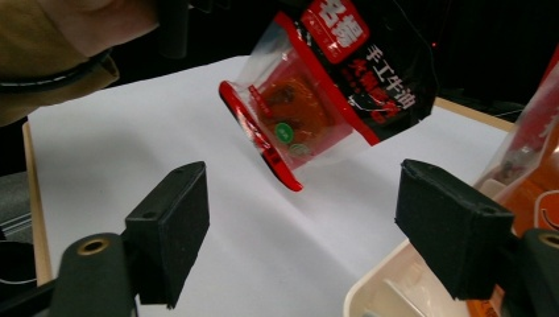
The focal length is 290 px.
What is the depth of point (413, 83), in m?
0.169
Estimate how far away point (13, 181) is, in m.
1.314
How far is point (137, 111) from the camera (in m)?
0.444
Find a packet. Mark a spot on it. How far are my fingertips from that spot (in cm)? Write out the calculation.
Where the fingertips would meet: at (301, 175), depth ≈ 11.2 cm
Packet: at (334, 87), depth ≈ 18.8 cm
Ahead = object depth - fingertip depth = 18.8 - 11.2 = 7.6 cm
Right of the fingertips ≈ 2.7 cm
Down from the fingertips ≈ -5.3 cm
Total distance = √(ahead² + right² + down²) = √(7.6² + 2.7² + (-5.3)²) = 9.7 cm
